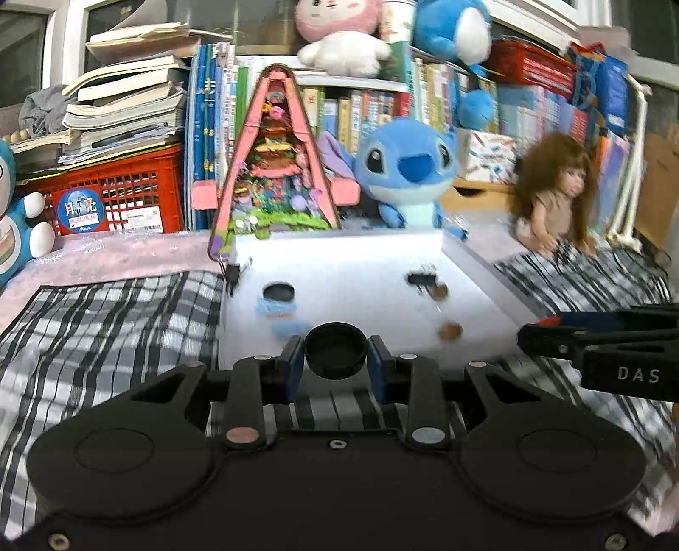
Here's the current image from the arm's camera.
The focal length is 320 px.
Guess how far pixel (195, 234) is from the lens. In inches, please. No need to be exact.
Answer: About 17 inches from the camera.
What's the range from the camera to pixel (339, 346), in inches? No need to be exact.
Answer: Maybe 6 inches.
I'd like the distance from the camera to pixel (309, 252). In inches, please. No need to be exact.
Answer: I'd estimate 16 inches.
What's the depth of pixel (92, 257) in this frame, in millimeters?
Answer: 353 millimeters or so.
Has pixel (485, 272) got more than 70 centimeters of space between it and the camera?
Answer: No.
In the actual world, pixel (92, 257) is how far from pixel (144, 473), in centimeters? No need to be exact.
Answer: Somewhere around 45 centimeters.
